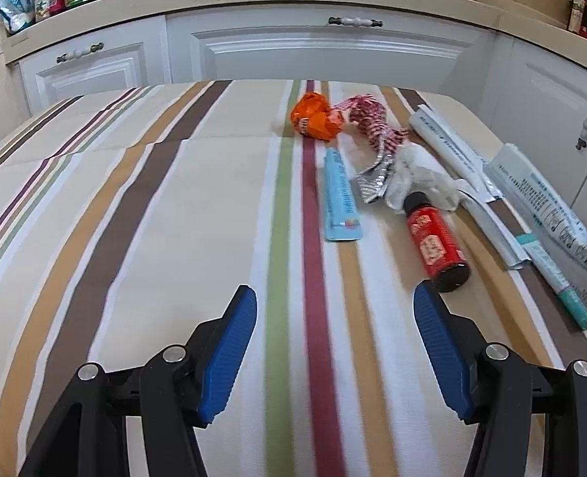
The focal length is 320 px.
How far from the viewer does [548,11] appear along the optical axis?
555 mm

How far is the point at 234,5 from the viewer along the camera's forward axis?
489 mm

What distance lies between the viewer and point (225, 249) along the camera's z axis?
19.3 cm

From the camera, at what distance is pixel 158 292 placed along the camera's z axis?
16.8cm

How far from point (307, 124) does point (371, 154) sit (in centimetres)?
6.5

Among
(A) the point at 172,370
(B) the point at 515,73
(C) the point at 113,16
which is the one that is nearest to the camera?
(A) the point at 172,370

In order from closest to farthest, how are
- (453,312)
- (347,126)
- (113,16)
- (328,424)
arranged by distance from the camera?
1. (328,424)
2. (453,312)
3. (347,126)
4. (113,16)

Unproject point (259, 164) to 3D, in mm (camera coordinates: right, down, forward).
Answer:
(-29, -61, 260)

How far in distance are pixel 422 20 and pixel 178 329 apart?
0.750 metres

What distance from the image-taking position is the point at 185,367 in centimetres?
7.6

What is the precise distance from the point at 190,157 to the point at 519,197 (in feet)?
0.854

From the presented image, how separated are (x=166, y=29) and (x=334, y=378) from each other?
65.8cm

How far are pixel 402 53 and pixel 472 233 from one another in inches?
23.78

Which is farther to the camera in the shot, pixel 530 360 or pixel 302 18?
pixel 302 18

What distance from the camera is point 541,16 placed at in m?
0.562

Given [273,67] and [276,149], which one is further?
[273,67]

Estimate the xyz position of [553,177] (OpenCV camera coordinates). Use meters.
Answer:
(0.594, -0.129, 0.538)

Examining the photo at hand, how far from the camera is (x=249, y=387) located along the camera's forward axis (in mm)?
131

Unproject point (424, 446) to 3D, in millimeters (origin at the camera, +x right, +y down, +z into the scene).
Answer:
(52, 91, 106)

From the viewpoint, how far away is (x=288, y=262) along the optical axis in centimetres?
18.5

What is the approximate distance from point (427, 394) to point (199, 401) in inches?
4.13

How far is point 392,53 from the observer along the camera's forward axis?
61.0 cm

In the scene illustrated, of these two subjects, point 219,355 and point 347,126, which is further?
point 347,126
